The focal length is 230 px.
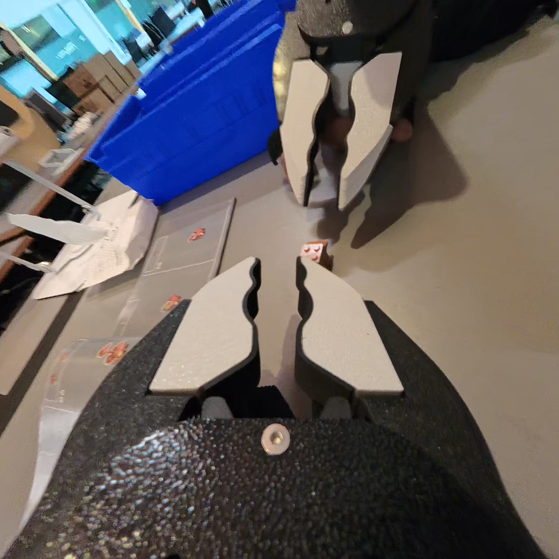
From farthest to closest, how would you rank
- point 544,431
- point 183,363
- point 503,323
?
point 503,323
point 544,431
point 183,363

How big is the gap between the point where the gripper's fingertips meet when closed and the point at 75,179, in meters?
2.07

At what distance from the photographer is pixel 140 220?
326mm

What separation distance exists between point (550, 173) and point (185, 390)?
23.8 centimetres

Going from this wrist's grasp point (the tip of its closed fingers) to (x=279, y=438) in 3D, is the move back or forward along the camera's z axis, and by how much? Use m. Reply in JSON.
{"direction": "back", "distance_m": 0.092}

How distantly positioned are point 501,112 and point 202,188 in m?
0.34

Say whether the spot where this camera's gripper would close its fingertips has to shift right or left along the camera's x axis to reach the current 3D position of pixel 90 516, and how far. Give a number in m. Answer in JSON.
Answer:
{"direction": "left", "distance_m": 0.031}

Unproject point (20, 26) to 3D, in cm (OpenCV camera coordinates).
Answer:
(-457.7, -448.4, 414.9)

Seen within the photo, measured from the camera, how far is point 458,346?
12.7cm

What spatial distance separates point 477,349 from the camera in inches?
4.85

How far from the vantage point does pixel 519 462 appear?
0.10 metres

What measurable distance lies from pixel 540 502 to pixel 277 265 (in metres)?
0.19

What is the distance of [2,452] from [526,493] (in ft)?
1.40

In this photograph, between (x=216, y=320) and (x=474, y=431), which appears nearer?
(x=474, y=431)

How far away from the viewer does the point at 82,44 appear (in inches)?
181.41

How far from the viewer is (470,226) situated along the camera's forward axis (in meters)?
0.16

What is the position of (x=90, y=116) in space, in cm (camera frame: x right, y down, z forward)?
(-151.4, -130.8, 188.0)

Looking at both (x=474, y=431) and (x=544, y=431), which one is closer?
(x=474, y=431)

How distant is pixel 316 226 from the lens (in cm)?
21.4

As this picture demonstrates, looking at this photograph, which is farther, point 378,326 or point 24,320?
point 24,320

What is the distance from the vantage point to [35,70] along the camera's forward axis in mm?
4348

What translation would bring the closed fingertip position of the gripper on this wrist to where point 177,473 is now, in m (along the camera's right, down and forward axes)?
(-0.018, 0.047, -0.099)

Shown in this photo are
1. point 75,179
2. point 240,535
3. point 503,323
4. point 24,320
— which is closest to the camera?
point 240,535

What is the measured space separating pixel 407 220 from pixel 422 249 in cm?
2.9

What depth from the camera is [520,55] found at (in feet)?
0.69

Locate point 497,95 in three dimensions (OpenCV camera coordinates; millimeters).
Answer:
(185, -156, 199)

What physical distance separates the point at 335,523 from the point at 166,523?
0.03 meters
